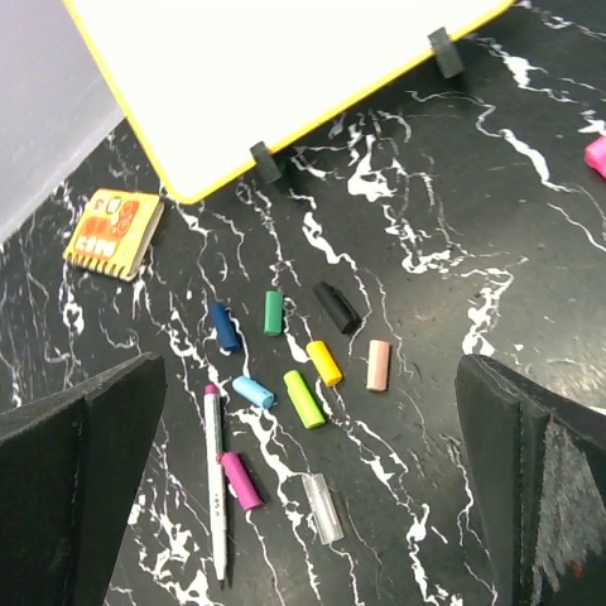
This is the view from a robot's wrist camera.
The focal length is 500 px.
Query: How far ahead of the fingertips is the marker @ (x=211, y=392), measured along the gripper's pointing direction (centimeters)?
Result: About 10.3 cm
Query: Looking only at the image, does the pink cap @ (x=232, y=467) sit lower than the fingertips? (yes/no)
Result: Yes
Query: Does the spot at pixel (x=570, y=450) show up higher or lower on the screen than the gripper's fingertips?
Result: Lower
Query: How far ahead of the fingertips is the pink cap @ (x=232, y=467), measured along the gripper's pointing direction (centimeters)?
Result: About 4.9 cm
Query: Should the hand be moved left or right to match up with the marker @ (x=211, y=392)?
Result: Left
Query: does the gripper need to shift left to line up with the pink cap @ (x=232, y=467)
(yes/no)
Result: Yes
